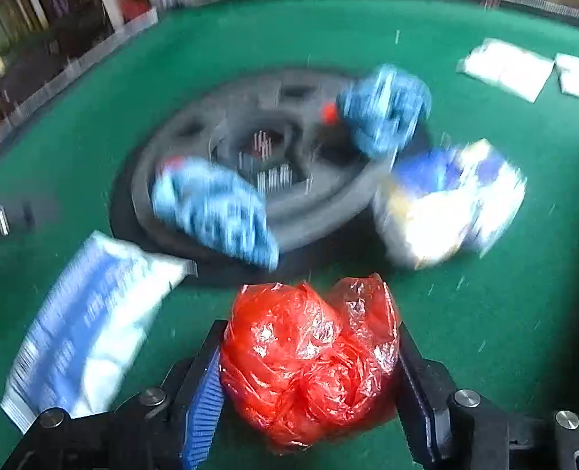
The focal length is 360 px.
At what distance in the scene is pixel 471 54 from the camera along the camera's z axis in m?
0.271

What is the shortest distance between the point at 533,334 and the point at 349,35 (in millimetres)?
328

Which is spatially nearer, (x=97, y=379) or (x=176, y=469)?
(x=176, y=469)

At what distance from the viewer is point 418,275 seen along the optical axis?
15.2cm

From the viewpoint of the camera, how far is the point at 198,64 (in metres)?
0.351

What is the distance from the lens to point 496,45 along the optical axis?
0.277 metres

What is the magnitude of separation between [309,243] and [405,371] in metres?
0.096

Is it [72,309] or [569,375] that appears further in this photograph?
[72,309]

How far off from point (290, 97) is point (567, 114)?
220 mm

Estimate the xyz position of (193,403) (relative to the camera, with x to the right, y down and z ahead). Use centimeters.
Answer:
(-2.3, 4.0, 7.6)

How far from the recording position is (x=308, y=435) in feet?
0.287

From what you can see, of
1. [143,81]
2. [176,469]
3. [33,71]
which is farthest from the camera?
[33,71]

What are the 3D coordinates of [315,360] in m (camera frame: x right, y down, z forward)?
(0.007, 0.035, 0.095)

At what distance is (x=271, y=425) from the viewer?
0.088 metres

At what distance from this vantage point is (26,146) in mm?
352

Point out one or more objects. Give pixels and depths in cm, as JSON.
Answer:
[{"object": "crumpled red plastic bag", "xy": [309, 359], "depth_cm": 9.5}, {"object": "green felt table", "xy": [514, 273], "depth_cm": 14.1}, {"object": "round grey console", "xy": [265, 170], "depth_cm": 21.4}, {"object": "flat blue-and-white pouch", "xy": [93, 319], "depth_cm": 15.4}]

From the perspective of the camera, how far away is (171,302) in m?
0.171

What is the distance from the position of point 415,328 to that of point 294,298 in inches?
2.46
